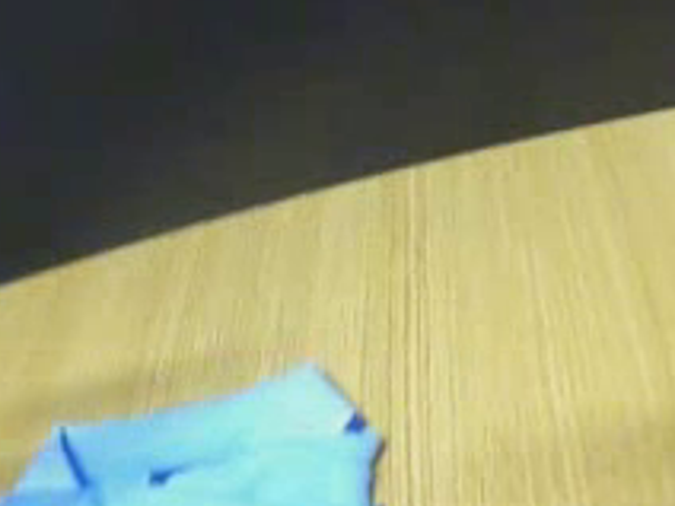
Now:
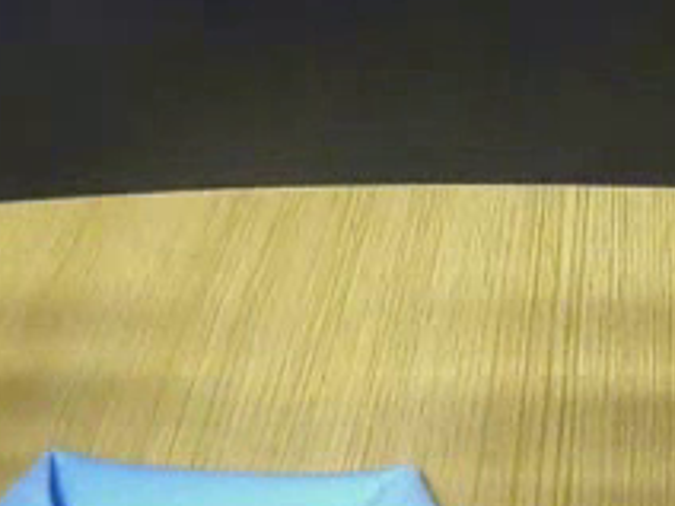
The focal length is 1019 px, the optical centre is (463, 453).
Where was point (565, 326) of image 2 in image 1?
[416, 260]
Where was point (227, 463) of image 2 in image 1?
[186, 399]
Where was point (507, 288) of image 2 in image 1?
[373, 247]
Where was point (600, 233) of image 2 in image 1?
[435, 196]
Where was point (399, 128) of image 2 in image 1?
[265, 152]
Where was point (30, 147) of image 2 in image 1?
[5, 229]
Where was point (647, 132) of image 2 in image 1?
[442, 110]
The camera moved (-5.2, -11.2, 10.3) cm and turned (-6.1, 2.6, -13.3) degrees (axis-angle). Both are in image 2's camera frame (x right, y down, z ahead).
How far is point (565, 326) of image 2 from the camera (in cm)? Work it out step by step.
Match in image 1: (416, 260)
Lens distortion: too large to triangulate
Depth ≈ 38.3 cm
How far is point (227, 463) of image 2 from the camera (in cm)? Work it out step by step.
Match in image 1: (186, 399)
Lens distortion: too large to triangulate
Depth ≈ 36.2 cm
